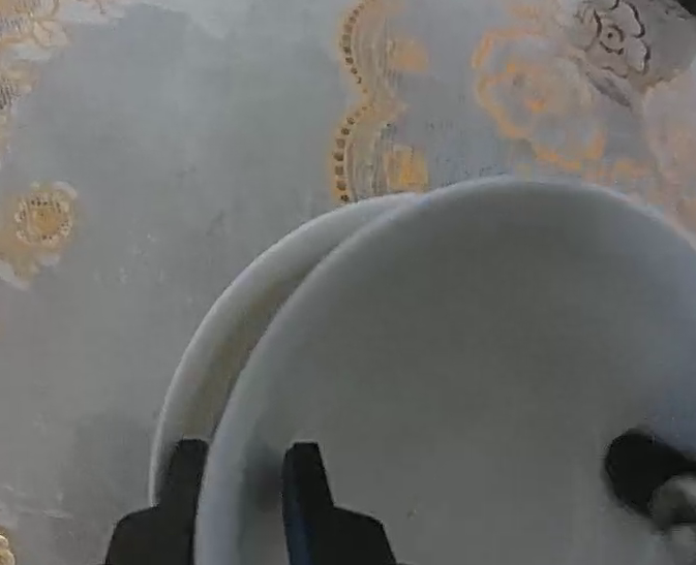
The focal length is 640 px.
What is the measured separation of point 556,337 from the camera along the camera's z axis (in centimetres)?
13.9

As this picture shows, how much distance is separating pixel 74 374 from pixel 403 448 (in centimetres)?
11.7

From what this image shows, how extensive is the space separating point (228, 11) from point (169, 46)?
0.032 metres

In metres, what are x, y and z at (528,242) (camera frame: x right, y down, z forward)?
(0.037, -0.008, 0.125)

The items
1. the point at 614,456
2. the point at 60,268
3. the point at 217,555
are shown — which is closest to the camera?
the point at 217,555

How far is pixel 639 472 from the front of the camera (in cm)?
13.7

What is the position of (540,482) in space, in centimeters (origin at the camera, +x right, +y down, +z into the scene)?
(4.9, 4.9, 14.7)

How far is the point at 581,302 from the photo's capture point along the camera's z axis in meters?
0.135

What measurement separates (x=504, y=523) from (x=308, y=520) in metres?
0.075

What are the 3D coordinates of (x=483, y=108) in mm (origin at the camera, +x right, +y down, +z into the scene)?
(62, -77, 272)

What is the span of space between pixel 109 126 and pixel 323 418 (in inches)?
6.05

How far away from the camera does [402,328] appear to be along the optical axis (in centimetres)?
13.0

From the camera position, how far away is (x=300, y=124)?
0.798 feet

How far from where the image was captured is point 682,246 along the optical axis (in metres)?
0.116

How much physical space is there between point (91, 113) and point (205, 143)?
0.150ft

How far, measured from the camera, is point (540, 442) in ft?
0.481

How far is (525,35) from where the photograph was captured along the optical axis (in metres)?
0.296

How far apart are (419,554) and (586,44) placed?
0.280 meters

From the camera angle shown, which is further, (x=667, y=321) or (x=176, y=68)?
(x=176, y=68)

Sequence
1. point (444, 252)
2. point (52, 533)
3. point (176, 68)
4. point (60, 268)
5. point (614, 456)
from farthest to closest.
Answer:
point (176, 68), point (60, 268), point (52, 533), point (614, 456), point (444, 252)

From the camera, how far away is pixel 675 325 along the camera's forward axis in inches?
5.06

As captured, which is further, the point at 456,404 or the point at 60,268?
the point at 60,268
